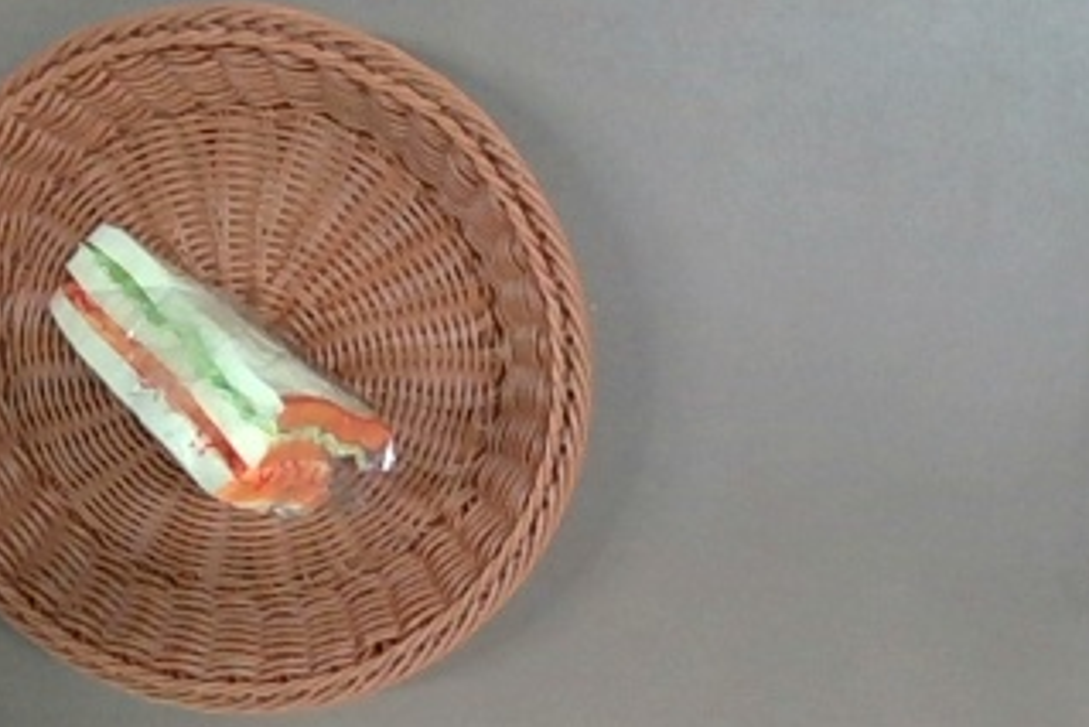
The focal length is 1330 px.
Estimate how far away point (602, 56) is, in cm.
56.2
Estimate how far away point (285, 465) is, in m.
0.48
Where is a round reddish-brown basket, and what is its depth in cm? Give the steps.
Location: (455, 213)
Endpoints: (165, 11), (305, 707)
Size in the image = √((305 − 165)² + (707 − 11)²) = 710 px
Physical size ≈ 29.2 cm
Depth = focal length × physical size / size in the image = 1330 × 29.2 / 710 = 54.7 cm
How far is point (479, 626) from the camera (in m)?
0.56
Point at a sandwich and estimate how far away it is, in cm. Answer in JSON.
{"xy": [220, 377], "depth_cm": 48.7}
